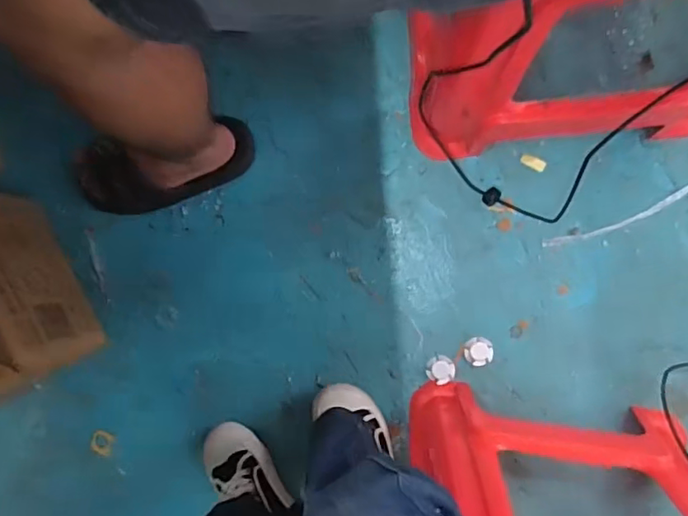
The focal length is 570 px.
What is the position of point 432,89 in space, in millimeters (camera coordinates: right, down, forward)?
(101, -192, 649)

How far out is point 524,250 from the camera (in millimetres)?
810

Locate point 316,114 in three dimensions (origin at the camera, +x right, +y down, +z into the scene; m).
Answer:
(-0.040, -0.211, 0.844)

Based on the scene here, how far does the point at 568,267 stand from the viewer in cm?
80.3

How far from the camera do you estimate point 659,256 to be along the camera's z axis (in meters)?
0.78

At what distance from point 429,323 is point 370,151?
26.8 centimetres

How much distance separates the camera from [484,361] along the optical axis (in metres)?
0.81

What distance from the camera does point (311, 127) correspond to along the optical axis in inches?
33.32

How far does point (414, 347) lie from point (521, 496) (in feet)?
0.87

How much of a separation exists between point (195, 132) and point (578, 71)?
56.7 centimetres

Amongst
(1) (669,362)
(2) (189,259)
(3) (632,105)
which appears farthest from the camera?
(2) (189,259)

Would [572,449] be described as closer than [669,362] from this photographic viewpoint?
Yes

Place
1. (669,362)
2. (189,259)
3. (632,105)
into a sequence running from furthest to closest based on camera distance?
1. (189,259)
2. (669,362)
3. (632,105)

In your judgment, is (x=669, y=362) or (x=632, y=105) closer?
(x=632, y=105)

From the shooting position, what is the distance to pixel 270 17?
1.107ft

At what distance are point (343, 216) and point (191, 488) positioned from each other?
492 mm

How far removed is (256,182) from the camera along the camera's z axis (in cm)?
85.7

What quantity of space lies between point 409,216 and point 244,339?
31.4cm

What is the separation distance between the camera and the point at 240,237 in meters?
0.87

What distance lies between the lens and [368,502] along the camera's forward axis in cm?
36.8

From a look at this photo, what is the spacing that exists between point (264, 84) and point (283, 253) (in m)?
0.25

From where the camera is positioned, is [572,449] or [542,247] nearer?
[572,449]

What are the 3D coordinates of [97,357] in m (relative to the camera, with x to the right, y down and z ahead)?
(-0.385, 0.156, 0.895)
